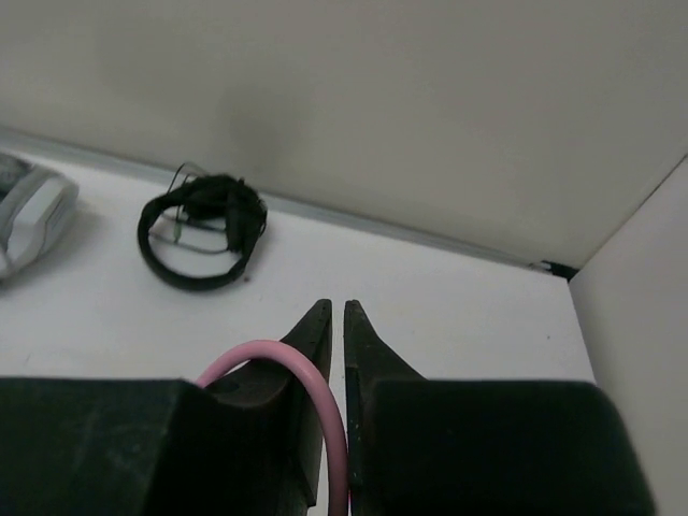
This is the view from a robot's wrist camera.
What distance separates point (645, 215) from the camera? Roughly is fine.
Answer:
62cm
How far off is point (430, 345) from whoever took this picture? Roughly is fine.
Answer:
59cm
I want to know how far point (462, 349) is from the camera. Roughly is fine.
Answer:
60cm
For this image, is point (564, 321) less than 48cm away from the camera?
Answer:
No
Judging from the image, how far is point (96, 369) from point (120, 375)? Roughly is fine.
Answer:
3cm
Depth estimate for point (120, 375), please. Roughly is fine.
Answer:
48cm
